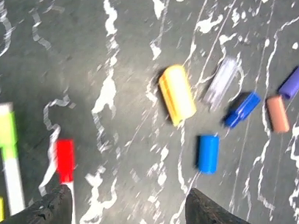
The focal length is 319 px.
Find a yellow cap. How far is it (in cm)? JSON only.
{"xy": [177, 94], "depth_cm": 24.2}
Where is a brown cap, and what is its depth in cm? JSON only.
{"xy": [277, 114], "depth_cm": 27.0}
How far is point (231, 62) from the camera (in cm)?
25.7
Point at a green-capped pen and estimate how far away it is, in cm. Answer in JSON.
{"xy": [6, 154], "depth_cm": 23.9}
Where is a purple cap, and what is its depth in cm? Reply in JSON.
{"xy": [294, 80], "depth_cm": 26.8}
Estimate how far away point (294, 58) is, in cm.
27.3
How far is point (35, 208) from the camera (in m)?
0.112
